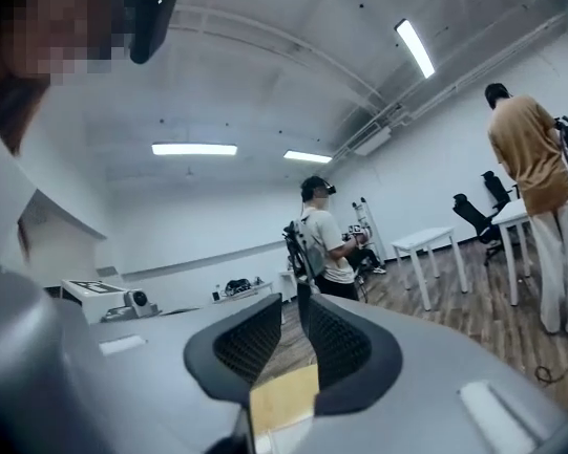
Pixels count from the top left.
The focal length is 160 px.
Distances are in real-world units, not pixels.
How far are the spot at pixel (x=307, y=219) and the spot at pixel (x=300, y=148) from each other? Reply in plain English.
The vector from the spot at pixel (x=307, y=219) to the spot at pixel (x=300, y=148) has a length of 2.83 meters.
If I'm looking through this camera, how far away is the spot at pixel (x=300, y=148)? Reply in plain English.
The spot at pixel (x=300, y=148) has a depth from the camera of 3.26 meters.
Which lies at a shorter distance from the camera: the spot at pixel (x=380, y=288) or the spot at pixel (x=364, y=187)? Reply in plain English.
Of the spot at pixel (x=364, y=187) and the spot at pixel (x=380, y=288), the one nearer the lens is the spot at pixel (x=380, y=288).
If I'm looking through this camera, how far away is the spot at pixel (x=307, y=219)? Reply in plain English.
The scene depth at the spot at pixel (x=307, y=219) is 1.00 meters.
between the spot at pixel (x=210, y=264) and the spot at pixel (x=301, y=169) which is further from camera
Reply in plain English.
In terms of distance to the camera, between the spot at pixel (x=210, y=264) and the spot at pixel (x=301, y=169) the larger belongs to the spot at pixel (x=301, y=169).
distance from camera to the spot at pixel (x=223, y=171)? Reply in plain English.
The spot at pixel (x=223, y=171) sits 3.04 meters from the camera.
What's the as-the-crow-flies distance from the spot at pixel (x=301, y=169) to the spot at pixel (x=364, y=187)? Reply in plain English.
Going straight from the spot at pixel (x=301, y=169) to the spot at pixel (x=364, y=187) covers 1.68 meters.
Determine the distance from the spot at pixel (x=210, y=264) to the spot at pixel (x=380, y=288). Reply in plain English.
The segment joining the spot at pixel (x=210, y=264) and the spot at pixel (x=380, y=288) has a length of 2.91 meters.
